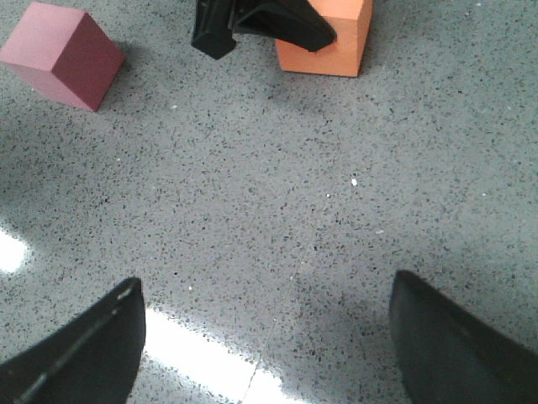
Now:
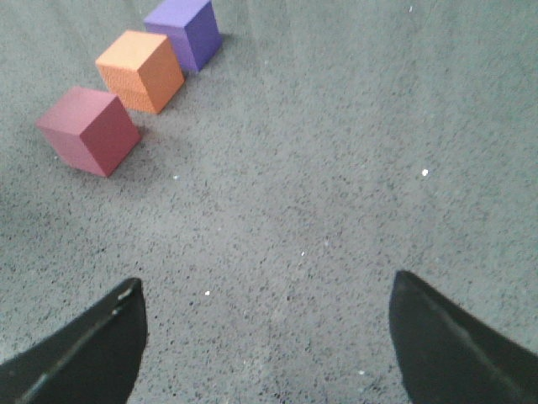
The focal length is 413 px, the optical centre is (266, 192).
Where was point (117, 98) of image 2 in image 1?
[86, 15]
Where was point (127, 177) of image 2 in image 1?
[117, 110]
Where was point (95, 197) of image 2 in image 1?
[86, 137]
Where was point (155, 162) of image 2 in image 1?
[147, 88]
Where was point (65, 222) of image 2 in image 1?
[59, 170]
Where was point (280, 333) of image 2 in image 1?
[309, 287]
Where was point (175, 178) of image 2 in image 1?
[172, 108]
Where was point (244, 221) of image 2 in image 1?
[258, 159]
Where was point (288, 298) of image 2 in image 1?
[315, 248]
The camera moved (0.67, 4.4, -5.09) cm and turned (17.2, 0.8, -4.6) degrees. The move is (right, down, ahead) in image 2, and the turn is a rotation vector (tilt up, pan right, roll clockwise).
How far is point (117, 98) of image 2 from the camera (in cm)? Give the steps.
In image 1: (86, 15)
Lens distortion: small
With the camera's turn undone = (86, 15) rotated by (-17.2, -0.8, 4.6) degrees = (103, 135)
Shift in y = 135 − 98 = 37 px
Pixels from centre = 135 − 192 = -57 px
Depth = (focal length × move down − pixels from centre × move ahead) ÷ shift = (413 × 4.4 − (-57) × (-5.09)) ÷ 37 = (1817.2 − 290.13) ÷ 37 = 1527.07 ÷ 37 = 41.3 cm
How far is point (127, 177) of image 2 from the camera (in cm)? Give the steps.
In image 1: (117, 110)
Lens distortion: small
With the camera's turn undone = (117, 110) rotated by (-17.2, -0.8, 4.6) degrees = (115, 223)
Shift in y = 223 − 177 = 46 px
Pixels from centre = 223 − 192 = 31 px
Depth = (focal length × move down − pixels from centre × move ahead) ÷ shift = (413 × 4.4 − 31 × (-5.09)) ÷ 46 = (1817.2 − (-157.79)) ÷ 46 = 1974.99 ÷ 46 = 42.9 cm
